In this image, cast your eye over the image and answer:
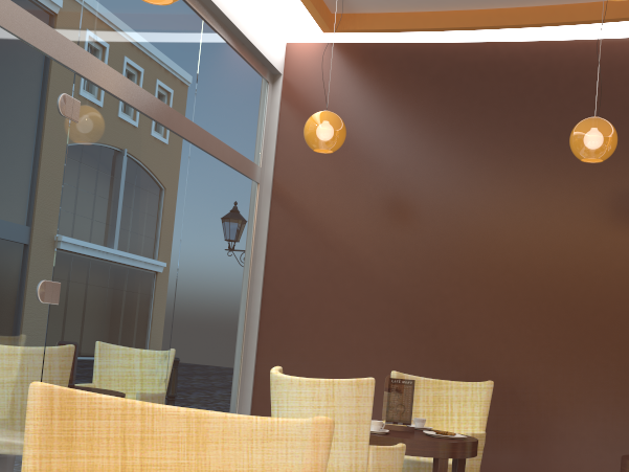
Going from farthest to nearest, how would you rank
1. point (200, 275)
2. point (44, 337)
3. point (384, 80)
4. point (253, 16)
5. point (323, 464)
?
point (384, 80), point (253, 16), point (200, 275), point (44, 337), point (323, 464)

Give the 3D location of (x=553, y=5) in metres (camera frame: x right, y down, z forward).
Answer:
(1.89, -1.82, 7.48)

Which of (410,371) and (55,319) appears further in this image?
(410,371)

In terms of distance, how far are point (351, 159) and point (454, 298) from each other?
1.50 metres

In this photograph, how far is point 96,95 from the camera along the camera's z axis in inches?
209

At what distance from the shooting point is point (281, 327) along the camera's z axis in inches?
316

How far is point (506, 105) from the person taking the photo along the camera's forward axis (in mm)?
7747

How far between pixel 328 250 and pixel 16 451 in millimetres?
3843

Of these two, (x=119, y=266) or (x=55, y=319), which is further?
(x=119, y=266)

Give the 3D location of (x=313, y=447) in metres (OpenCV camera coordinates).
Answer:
(0.00, 0.42, 1.81)

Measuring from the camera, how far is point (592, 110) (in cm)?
750

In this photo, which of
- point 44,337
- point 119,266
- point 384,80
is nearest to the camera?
point 44,337

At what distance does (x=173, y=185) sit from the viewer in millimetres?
6379

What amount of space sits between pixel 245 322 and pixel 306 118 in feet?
6.13

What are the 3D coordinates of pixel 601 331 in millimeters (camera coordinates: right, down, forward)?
(2235, 744, 7228)

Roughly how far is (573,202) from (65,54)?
14.0ft

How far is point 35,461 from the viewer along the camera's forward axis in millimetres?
2013

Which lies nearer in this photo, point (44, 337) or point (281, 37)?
point (44, 337)

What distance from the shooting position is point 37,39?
4.67 meters

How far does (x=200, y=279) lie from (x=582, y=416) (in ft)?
10.3

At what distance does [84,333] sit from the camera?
5286 mm

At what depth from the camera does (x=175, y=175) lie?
6403 mm

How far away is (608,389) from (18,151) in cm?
480
